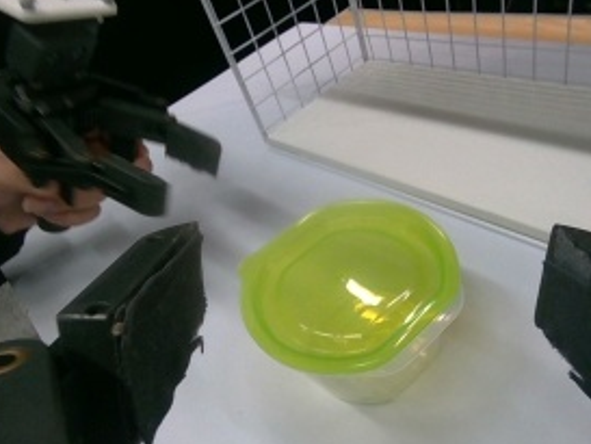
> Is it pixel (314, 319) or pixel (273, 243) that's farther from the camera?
pixel (273, 243)
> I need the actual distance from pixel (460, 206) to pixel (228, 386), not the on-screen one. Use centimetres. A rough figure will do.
19 centimeters
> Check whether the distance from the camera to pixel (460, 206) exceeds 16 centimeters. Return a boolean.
true
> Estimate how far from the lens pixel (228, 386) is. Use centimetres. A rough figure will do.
27 centimeters
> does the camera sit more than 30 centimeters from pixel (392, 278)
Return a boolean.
false
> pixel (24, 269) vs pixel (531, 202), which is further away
pixel (24, 269)
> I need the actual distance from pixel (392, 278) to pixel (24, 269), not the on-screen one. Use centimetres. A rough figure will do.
37 centimeters
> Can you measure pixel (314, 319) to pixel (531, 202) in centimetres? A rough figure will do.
16 centimeters
